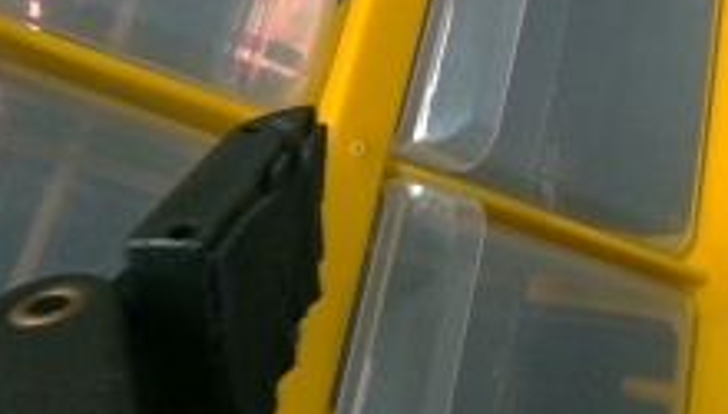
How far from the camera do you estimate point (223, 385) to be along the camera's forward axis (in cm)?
7.2

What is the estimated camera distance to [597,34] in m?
0.149

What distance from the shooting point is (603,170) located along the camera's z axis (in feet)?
0.484

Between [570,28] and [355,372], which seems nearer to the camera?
[355,372]

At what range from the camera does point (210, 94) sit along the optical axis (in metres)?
0.111

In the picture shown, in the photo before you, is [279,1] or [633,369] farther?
[633,369]

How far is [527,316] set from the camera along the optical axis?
13.5cm

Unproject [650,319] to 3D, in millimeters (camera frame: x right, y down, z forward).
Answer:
(61, 24, 148)

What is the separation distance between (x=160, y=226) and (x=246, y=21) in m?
0.057

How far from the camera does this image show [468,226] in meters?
0.117

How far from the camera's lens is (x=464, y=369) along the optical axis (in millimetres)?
128

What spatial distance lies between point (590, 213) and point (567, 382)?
1.33 inches

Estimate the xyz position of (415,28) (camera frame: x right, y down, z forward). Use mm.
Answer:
(9, -31, 124)

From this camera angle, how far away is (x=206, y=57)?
0.373ft

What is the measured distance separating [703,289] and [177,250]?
127 millimetres

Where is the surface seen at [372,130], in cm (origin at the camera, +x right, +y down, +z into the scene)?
(0.2, -1.3, 11.9)

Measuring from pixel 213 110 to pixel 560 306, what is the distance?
0.245 feet

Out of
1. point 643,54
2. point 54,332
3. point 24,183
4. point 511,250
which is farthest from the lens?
point 643,54

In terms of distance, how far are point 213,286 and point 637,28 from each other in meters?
0.125

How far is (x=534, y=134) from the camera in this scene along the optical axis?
0.138m

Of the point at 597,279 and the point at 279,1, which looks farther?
the point at 597,279

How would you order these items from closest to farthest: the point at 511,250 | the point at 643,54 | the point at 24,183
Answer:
the point at 24,183 < the point at 511,250 < the point at 643,54
